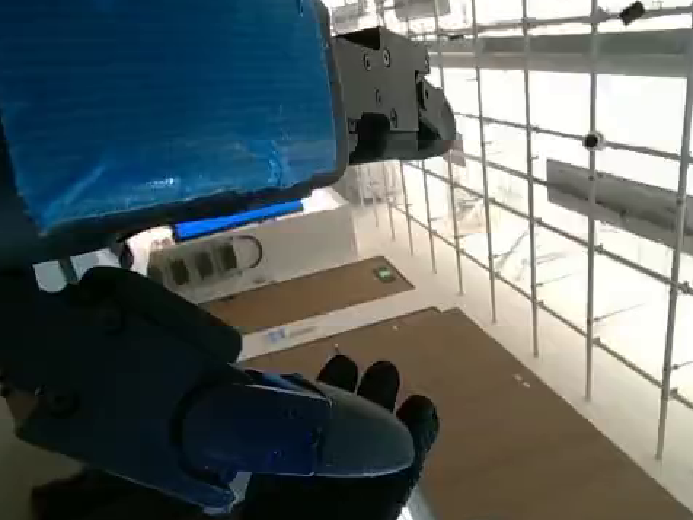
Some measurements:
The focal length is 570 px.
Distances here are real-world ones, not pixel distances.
pixel <581, 395> → pixel <428, 495> length: 1.10 meters
estimated depth of pixel <585, 233>: 3.52 meters
pixel <628, 312> depth estimate: 3.25 meters
pixel <428, 495> observed depth: 2.44 meters
pixel <613, 190> distance from lens: 3.20 meters
camera depth of pixel <581, 395>: 3.01 meters
pixel <629, 16>-pixel <581, 91> closer to camera: Pixel <629, 16>
